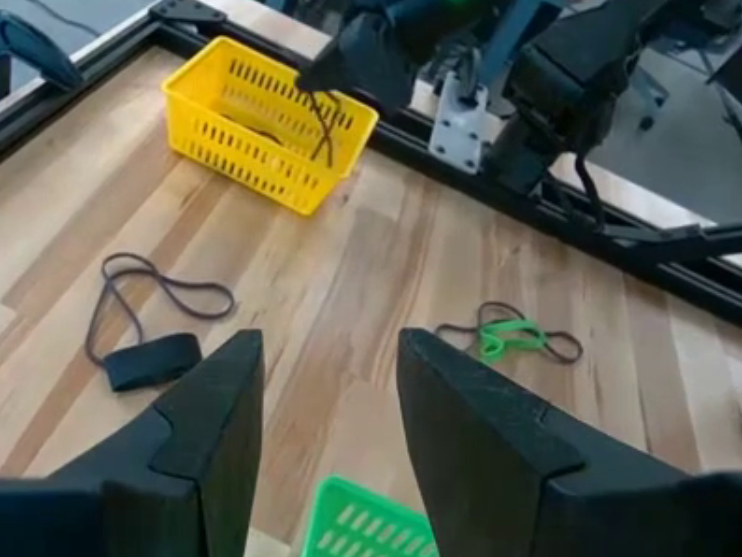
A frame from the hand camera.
Distance between end-effector fingertips and the green basket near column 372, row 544? About 218 millimeters
